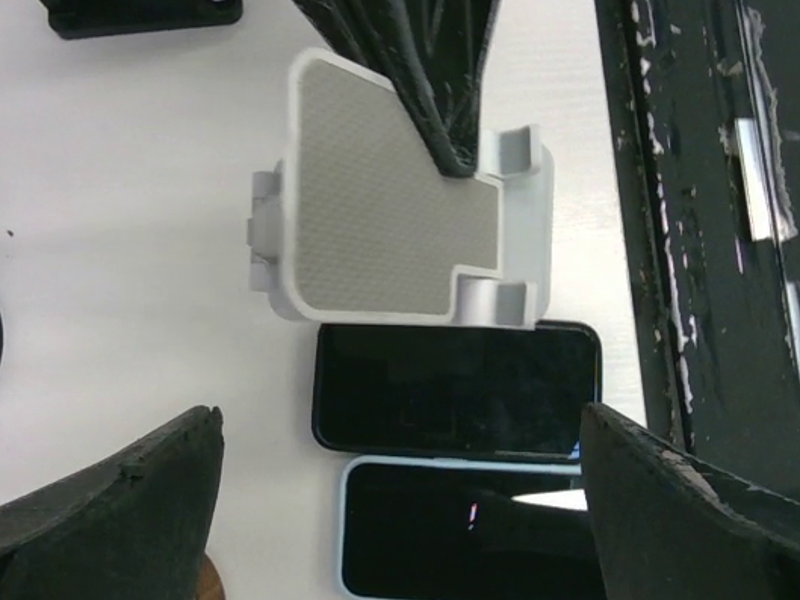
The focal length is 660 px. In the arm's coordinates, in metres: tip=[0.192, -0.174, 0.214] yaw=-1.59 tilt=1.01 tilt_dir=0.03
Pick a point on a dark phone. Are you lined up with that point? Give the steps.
Dark phone: pixel (427, 390)
Where the gripper would land if it went straight down: (431, 420)
Gap right in the image ~ -0.002 m
Gap up in the image ~ 0.016 m
Image right, in the arm's axes = (cos(yaw), sin(yaw)) = (cos(-1.59), sin(-1.59)) = (-0.019, -1.000)
Image up, in the arm's axes = (-sin(yaw), cos(yaw)) = (1.000, -0.019)
Move = gap right * image right + gap up * image up = -0.002 * (-0.019, -1.000) + 0.016 * (1.000, -0.019) = (0.016, 0.002) m
Target = tip + move = (0.192, -0.174) + (0.016, 0.002) = (0.208, -0.172) m
Length of the move = sqrt(0.016**2 + 0.002**2) = 0.016 m
Lined up (within 0.02 m)? 0.016 < 0.02, so yes
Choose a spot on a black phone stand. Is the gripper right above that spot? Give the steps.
Black phone stand: pixel (102, 5)
Where the gripper would land if it went straight down: (431, 420)
Gap right in the image ~ -0.189 m
Gap up in the image ~ 0.241 m
Image right, in the arm's axes = (cos(yaw), sin(yaw)) = (cos(-1.59), sin(-1.59)) = (-0.019, -1.000)
Image up, in the arm's axes = (-sin(yaw), cos(yaw)) = (1.000, -0.019)
Move = gap right * image right + gap up * image up = -0.189 * (-0.019, -1.000) + 0.241 * (1.000, -0.019) = (0.245, 0.184) m
Target = tip + move = (0.192, -0.174) + (0.245, 0.184) = (0.437, 0.010) m
Length of the move = sqrt(0.245**2 + 0.184**2) = 0.306 m
Lined up (within 0.02 m)? 0.306 >= 0.02, so no
